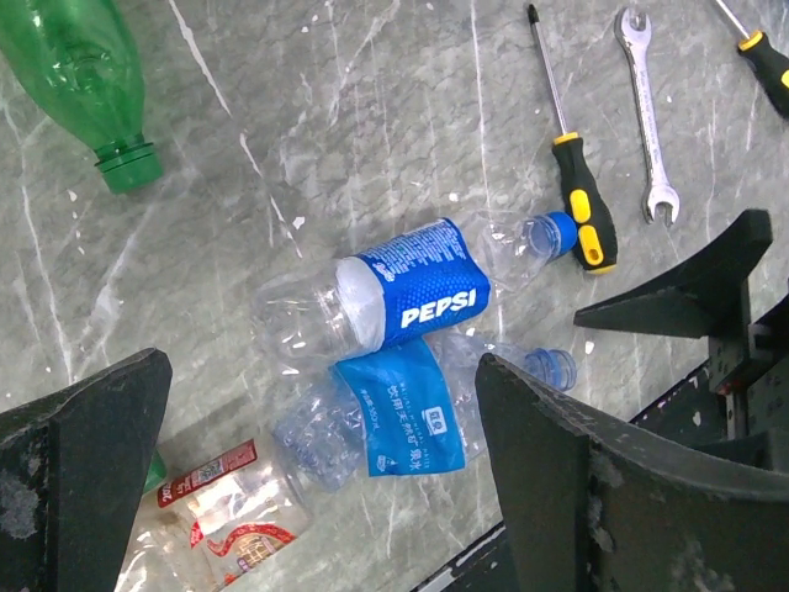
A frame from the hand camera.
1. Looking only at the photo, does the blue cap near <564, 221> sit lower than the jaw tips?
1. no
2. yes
1.
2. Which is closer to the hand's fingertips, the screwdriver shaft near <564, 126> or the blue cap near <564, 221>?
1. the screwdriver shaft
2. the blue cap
2.
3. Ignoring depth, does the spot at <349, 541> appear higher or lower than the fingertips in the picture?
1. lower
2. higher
1.
